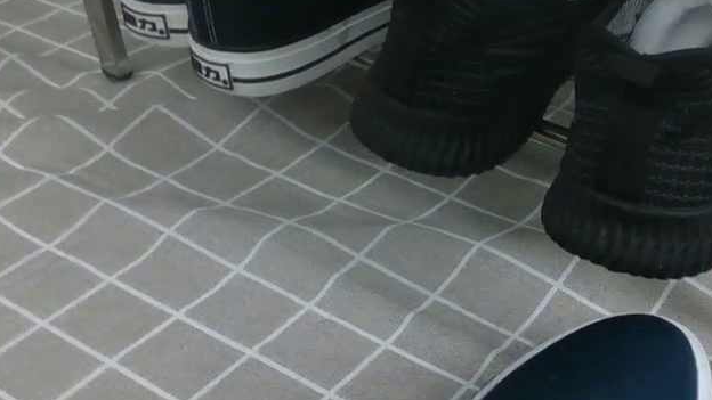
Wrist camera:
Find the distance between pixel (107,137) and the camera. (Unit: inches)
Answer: Roughly 26.6 inches
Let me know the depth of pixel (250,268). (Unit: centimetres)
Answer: Roughly 55.5 centimetres
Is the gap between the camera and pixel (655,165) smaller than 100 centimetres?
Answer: Yes
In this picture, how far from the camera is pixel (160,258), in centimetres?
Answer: Roughly 56.7 centimetres
